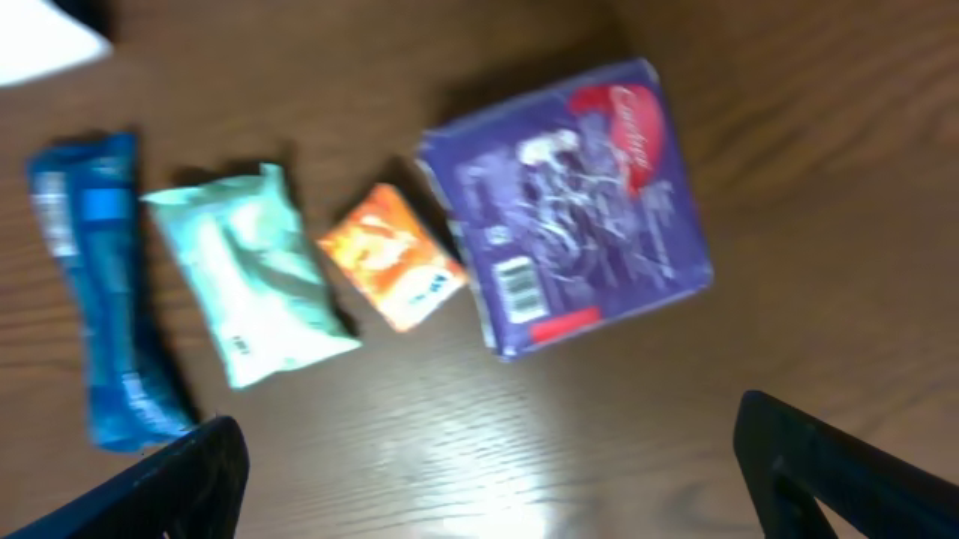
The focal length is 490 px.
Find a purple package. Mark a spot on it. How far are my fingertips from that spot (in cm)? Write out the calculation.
Where the fingertips would meet: pixel (474, 446), depth ≈ 9.5 cm
Purple package: pixel (570, 202), depth ≈ 24.4 cm
Ahead = object depth - fingertip depth = 24.4 - 9.5 = 14.9 cm
Right of the fingertips ≈ 4.8 cm
Down from the fingertips ≈ -6.7 cm
Straight-line distance = √(ahead² + right² + down²) = √(14.9² + 4.8² + (-6.7)²) = 17.0 cm
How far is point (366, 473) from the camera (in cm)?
32.8
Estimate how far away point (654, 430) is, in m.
0.322
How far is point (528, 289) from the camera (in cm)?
25.1
